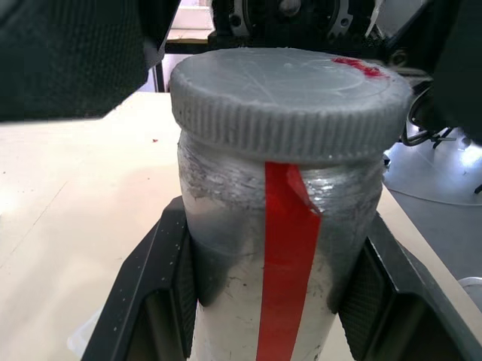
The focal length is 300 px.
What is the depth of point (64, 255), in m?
0.26
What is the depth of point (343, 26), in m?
0.10
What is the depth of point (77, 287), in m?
0.23
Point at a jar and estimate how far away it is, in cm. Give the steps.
Pixel: (279, 249)
Endpoints: (184, 204), (376, 204)
Apparent size = 376 − 184 = 192 px
Real size ≈ 4.0 cm
Distance = focal length × real size ÷ apparent size = 300 × 4.0 ÷ 192 = 6.2 cm
